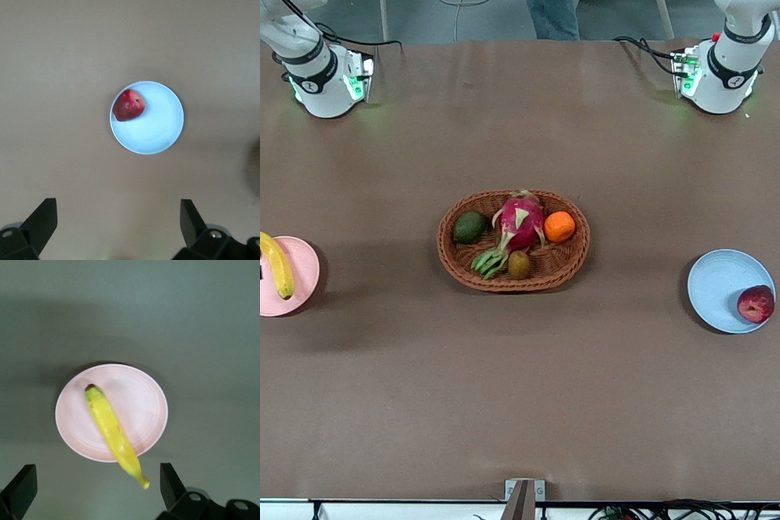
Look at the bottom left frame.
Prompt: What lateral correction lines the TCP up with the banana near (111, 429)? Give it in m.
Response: Right: 0.011 m.

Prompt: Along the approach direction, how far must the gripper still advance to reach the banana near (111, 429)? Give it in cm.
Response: 19.3 cm.

